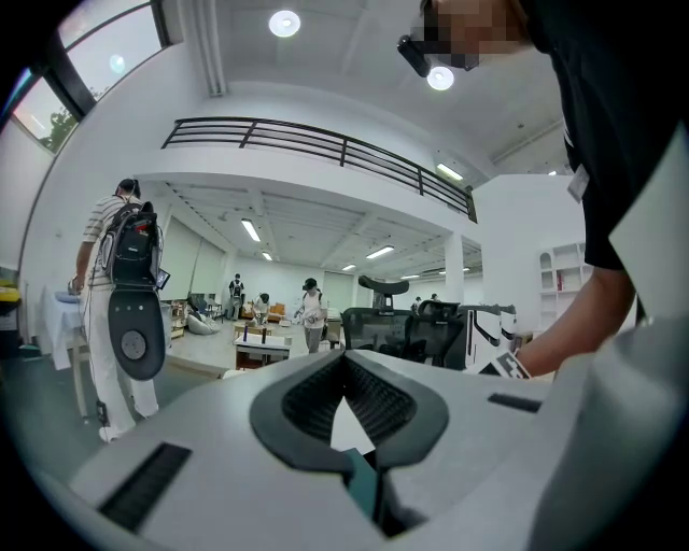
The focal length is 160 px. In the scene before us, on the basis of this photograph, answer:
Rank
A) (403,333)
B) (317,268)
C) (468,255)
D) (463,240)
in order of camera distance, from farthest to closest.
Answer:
1. (317,268)
2. (468,255)
3. (463,240)
4. (403,333)

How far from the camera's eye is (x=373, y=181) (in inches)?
86.22

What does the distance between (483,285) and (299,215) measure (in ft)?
13.411

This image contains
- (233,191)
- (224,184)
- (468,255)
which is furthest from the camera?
(468,255)

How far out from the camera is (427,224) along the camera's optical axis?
8.415 ft

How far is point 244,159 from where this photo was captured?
1.674m

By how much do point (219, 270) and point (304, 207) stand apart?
15.818ft

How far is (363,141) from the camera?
95.54 inches

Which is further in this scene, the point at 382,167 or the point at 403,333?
the point at 382,167

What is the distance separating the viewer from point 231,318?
5.427m

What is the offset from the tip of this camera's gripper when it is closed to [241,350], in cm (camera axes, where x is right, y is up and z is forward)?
(-114.8, -80.1, 142.2)

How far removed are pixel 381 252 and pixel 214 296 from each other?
240.60 inches

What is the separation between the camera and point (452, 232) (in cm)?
267.7

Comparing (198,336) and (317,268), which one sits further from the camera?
(317,268)

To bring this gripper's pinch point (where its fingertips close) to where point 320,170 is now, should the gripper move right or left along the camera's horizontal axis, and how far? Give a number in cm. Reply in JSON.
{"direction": "left", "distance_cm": 33.3}

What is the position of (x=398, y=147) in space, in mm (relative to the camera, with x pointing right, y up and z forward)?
(1184, 2739, 2917)

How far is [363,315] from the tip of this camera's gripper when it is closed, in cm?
96.6

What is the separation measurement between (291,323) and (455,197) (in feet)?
21.524

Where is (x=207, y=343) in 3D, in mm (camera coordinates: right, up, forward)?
(-3297, -1694, 3041)

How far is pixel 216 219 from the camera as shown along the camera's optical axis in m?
3.349

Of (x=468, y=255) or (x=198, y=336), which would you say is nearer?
(x=198, y=336)

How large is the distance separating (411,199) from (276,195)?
225.8 cm

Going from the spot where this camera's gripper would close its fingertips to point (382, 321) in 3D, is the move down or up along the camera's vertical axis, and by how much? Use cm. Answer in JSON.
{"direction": "down", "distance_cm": 27.5}

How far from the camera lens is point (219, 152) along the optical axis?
156.3 centimetres

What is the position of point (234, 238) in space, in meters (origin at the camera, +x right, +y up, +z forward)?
(-3.614, 1.160, 4.677)

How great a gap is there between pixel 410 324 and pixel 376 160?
9.100 ft

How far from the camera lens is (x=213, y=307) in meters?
4.969
